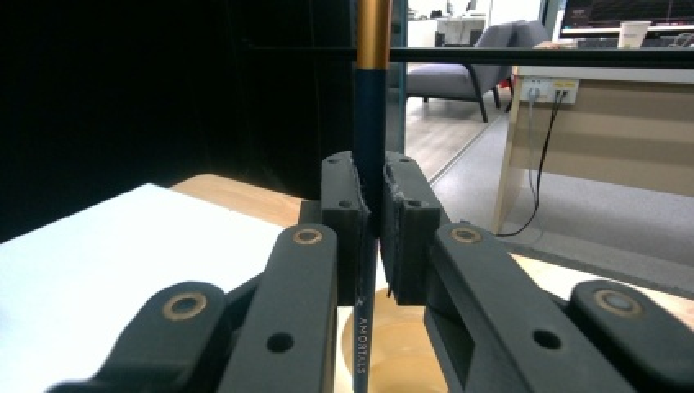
Depth estimate for point <560, 230>, please. In millimetres, please.
1588
closest to cam between point <117, 61> and point <297, 187>?
point <117, 61>
Of the two, point <130, 35> and point <220, 71>, which is closest to the camera?
point <130, 35>
From the camera's point of view, how much farther is point <27, 74> than point <171, 257>, in millimetres?
509
In three-dimensional space, how far apart are point <117, 61> and point <560, 230>, in millimetres?
1837
